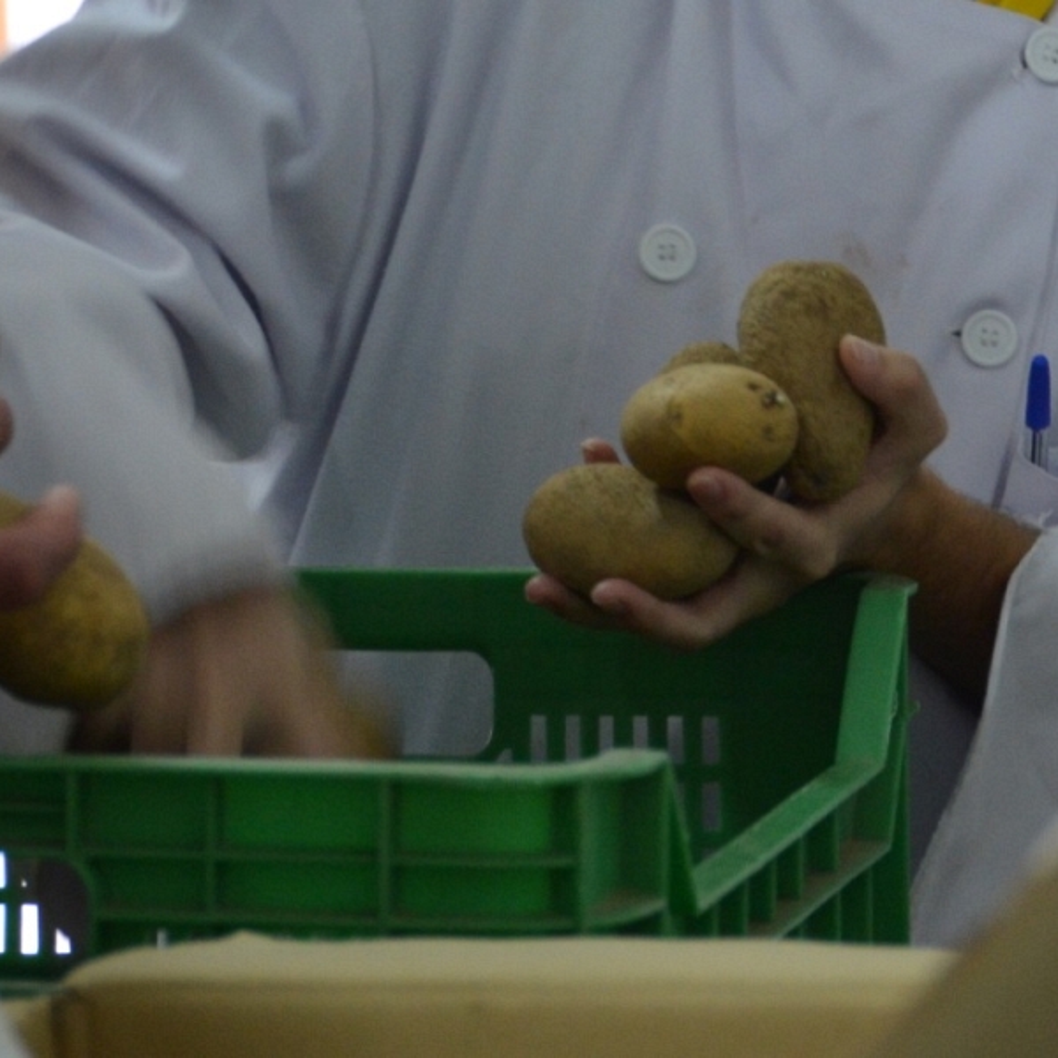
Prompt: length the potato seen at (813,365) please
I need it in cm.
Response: Approx. 9.1 centimetres

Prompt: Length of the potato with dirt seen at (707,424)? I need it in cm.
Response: Approx. 6.4 centimetres

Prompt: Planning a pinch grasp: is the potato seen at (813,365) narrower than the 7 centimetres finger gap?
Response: Yes

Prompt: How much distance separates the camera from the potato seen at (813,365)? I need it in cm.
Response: Approx. 110.7 centimetres

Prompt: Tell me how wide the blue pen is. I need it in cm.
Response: Approx. 1.1 centimetres

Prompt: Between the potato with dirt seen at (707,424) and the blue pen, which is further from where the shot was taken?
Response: The blue pen

